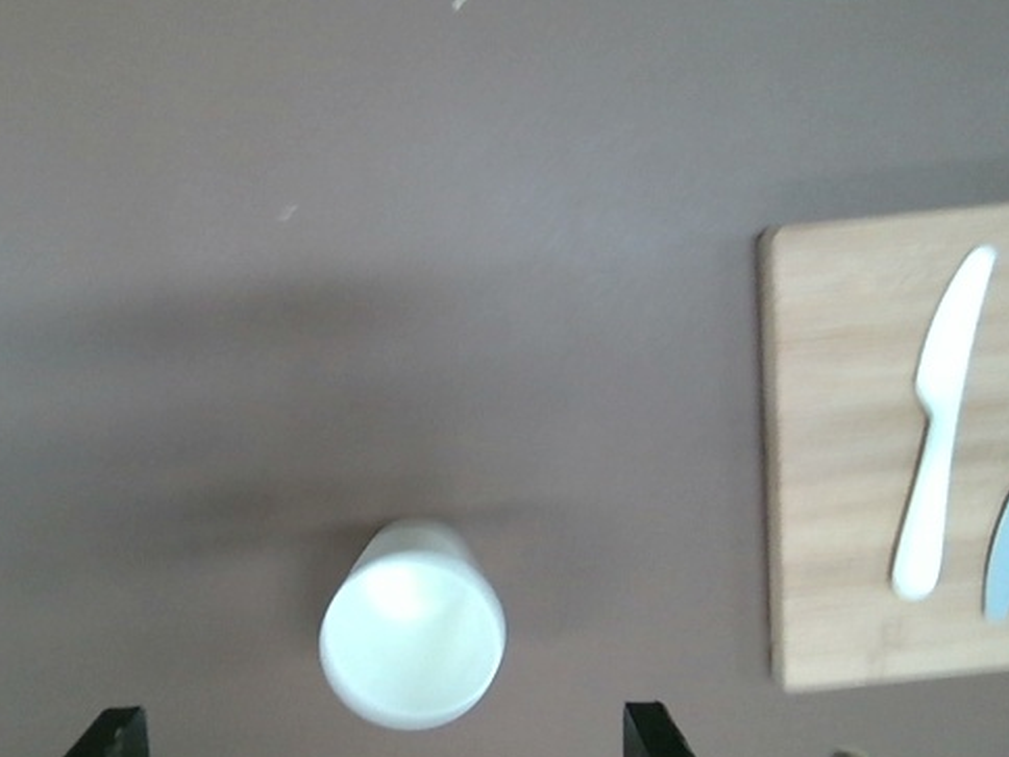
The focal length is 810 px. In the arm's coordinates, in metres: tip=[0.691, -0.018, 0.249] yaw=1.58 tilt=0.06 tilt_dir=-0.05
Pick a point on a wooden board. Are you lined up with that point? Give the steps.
Wooden board: at (914, 443)
Where the gripper would land: (413, 455)
Offset right in the picture ≈ 0.251 m
Offset up in the picture ≈ 0.006 m
Picture right, in the arm's axes = (cos(yaw), sin(yaw)) = (cos(1.58), sin(1.58)) = (-0.009, 1.000)
Picture up, in the arm's axes = (-sin(yaw), cos(yaw)) = (-1.000, -0.009)
Move = offset right * picture right + offset up * picture up = 0.251 * (-0.009, 1.000) + 0.006 * (-1.000, -0.009) = (-0.008, 0.251) m
Target = tip + move = (0.691, -0.018) + (-0.008, 0.251) = (0.683, 0.233) m
Length of the move = sqrt((-0.008)^2 + 0.251^2) = 0.251 m
Lined up (within 0.02 m)? 0.251 >= 0.02, so no
